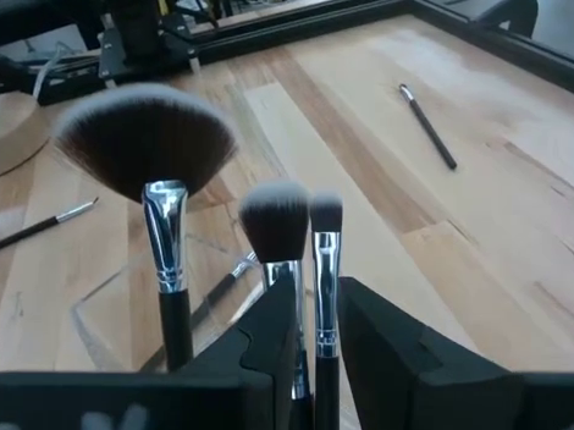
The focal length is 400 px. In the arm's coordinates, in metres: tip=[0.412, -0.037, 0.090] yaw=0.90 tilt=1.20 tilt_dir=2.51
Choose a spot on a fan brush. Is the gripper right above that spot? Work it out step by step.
Fan brush: at (149, 147)
Going straight down, the gripper lands at: (319, 327)
Gap right in the image ~ -0.058 m
Gap up in the image ~ 0.062 m
Image right, in the arm's axes = (cos(yaw), sin(yaw)) = (cos(0.90), sin(0.90)) = (0.622, 0.783)
Image up, in the arm's axes = (-sin(yaw), cos(yaw)) = (-0.783, 0.622)
Move = gap right * image right + gap up * image up = -0.058 * (0.622, 0.783) + 0.062 * (-0.783, 0.622) = (-0.085, -0.007) m
New position = tip + move = (0.412, -0.037) + (-0.085, -0.007) = (0.327, -0.044) m
Length of the move = sqrt((-0.085)**2 + (-0.007)**2) = 0.085 m
Lined up (within 0.02 m)? 0.085 >= 0.02, so no
